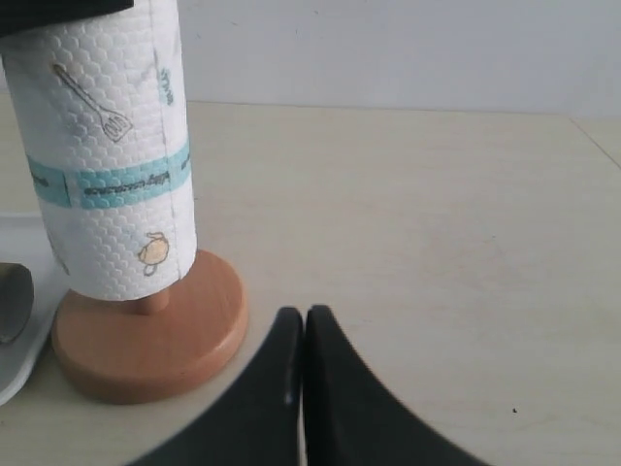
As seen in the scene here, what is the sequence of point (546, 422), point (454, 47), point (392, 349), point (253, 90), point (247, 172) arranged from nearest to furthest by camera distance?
point (546, 422) < point (392, 349) < point (247, 172) < point (454, 47) < point (253, 90)

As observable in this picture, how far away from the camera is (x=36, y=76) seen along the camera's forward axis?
0.187 metres

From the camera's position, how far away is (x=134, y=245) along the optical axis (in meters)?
0.242

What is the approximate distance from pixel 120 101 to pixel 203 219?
25.1 centimetres

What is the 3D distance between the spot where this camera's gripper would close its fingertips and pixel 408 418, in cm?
5.1

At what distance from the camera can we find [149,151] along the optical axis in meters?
0.221

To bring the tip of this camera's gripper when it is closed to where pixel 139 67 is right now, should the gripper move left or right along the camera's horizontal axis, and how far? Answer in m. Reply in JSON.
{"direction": "left", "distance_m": 0.069}

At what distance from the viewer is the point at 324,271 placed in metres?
0.392

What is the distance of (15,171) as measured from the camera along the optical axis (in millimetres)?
504

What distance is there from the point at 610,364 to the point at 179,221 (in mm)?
297

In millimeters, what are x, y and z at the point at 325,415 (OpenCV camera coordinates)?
(2, 31, 73)

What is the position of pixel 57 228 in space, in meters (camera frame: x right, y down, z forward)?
(-0.123, 0.008, 0.236)

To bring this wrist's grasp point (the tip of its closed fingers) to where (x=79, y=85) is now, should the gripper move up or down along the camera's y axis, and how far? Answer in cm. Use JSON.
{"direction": "up", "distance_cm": 8.2}

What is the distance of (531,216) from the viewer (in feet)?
1.525

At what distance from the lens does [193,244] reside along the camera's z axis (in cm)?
27.8

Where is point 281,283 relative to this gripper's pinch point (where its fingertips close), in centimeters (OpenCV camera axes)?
(-2.1, 2.4, 25.8)

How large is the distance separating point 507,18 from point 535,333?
0.410 meters

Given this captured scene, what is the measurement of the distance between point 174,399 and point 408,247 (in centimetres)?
22.8

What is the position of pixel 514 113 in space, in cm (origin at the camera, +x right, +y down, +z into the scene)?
(28.2, -13.7, 66.0)

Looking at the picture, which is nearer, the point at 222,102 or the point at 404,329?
the point at 404,329

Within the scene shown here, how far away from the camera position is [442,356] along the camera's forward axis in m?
0.326

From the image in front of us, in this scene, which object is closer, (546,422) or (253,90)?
(546,422)

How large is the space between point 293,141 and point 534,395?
380 mm

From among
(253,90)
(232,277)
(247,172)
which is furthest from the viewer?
(253,90)

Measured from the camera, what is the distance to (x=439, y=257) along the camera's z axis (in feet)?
1.344

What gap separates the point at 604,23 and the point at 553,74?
0.252ft

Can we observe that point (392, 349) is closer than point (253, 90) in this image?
Yes
